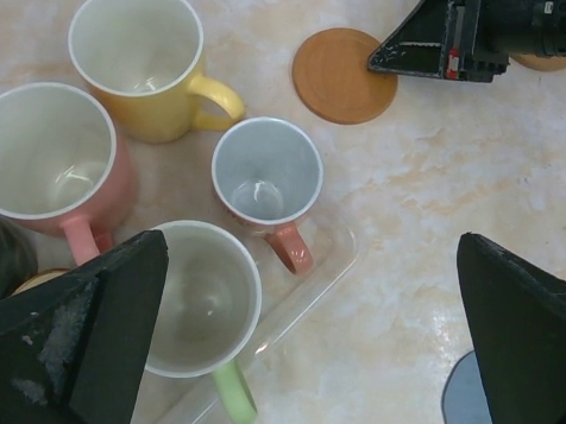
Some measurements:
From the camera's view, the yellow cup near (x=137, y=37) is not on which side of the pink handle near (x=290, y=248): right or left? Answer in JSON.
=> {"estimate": "right"}
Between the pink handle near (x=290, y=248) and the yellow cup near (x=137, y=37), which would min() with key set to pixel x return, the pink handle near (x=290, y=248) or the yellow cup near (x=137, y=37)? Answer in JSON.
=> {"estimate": "the yellow cup"}
